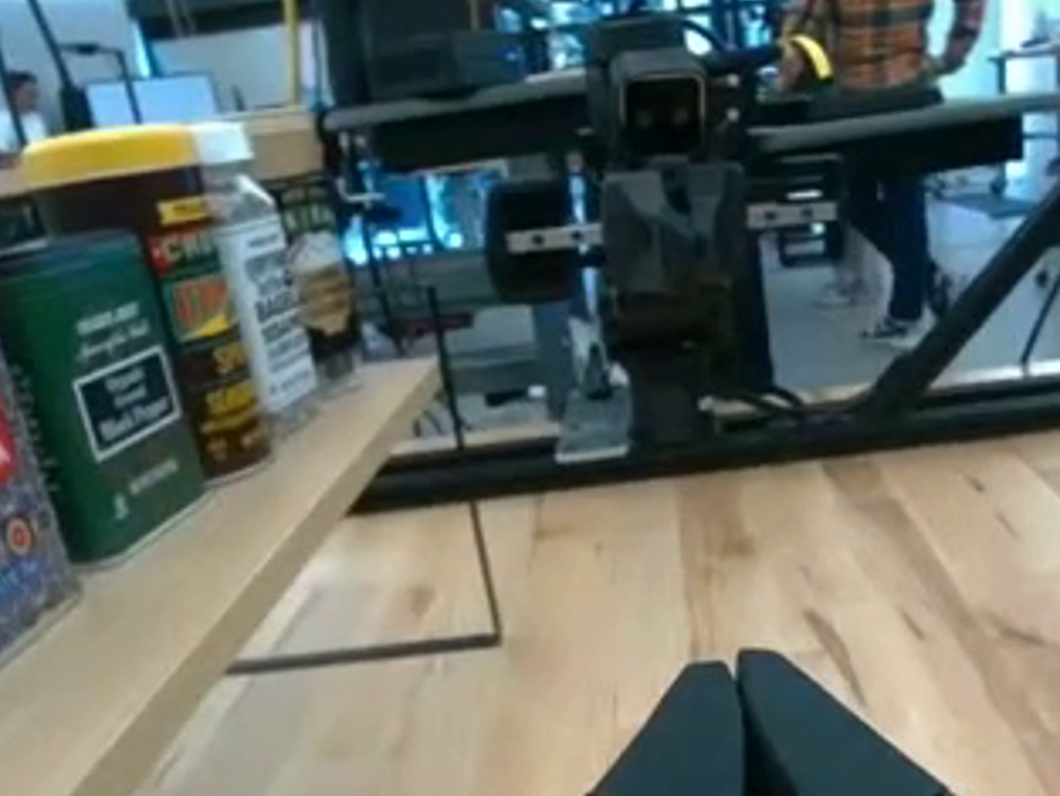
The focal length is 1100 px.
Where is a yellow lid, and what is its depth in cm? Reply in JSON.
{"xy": [116, 150], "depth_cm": 32.6}
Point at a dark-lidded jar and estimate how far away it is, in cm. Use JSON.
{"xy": [72, 299], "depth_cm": 28.2}
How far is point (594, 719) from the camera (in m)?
0.441
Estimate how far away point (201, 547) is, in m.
0.304
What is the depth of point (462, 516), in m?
0.740
